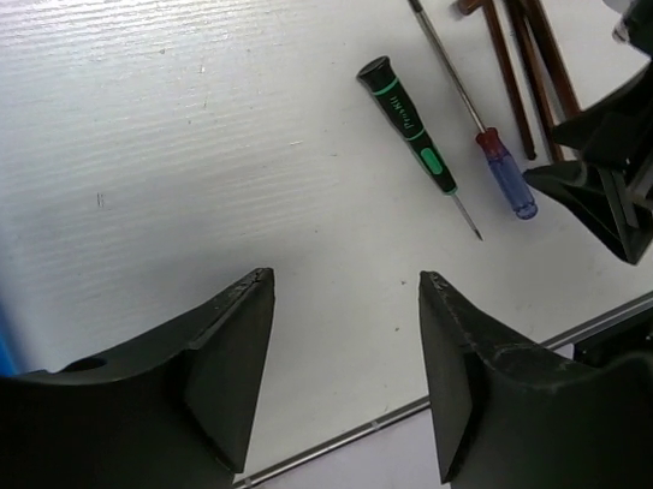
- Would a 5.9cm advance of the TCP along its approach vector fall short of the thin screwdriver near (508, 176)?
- yes
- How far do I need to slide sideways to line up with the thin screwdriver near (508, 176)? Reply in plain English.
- It's 10.3cm right.
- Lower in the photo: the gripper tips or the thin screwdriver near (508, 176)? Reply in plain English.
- In the photo, the gripper tips appear lower than the thin screwdriver near (508, 176).
